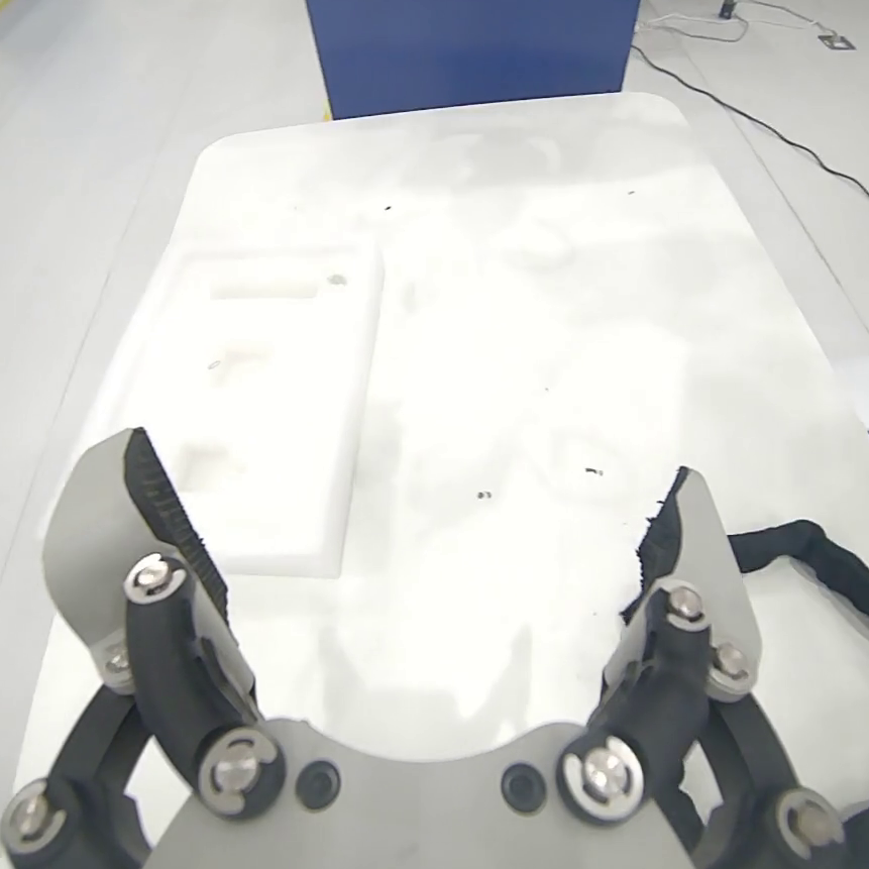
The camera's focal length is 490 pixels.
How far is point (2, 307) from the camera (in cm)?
138.5
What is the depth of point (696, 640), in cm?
7.9
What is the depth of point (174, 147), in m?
1.702
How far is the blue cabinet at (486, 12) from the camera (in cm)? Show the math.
Actual span ≈ 40.2 cm
Edge pixels: (308, 12), (637, 12)
Apparent span = 637 − 308 = 329 px
Distance = focal length × actual span ÷ apparent span = 490 × 40.2 ÷ 329 = 59.9 cm
